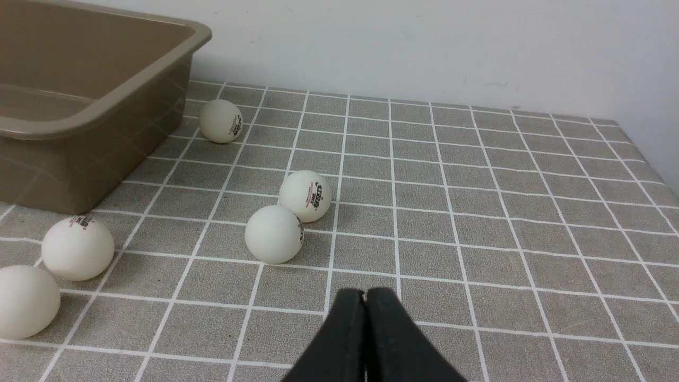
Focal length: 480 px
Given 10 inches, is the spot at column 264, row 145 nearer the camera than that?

no

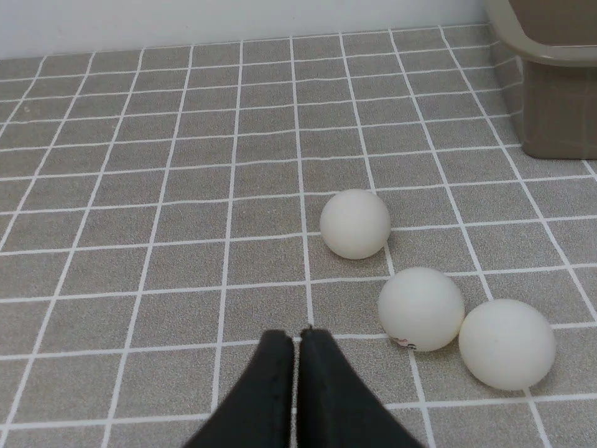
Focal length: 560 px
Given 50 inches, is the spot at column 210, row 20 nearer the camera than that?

yes

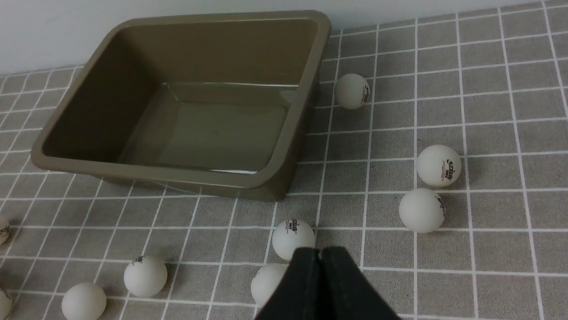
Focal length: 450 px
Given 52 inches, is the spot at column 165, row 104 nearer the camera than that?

yes

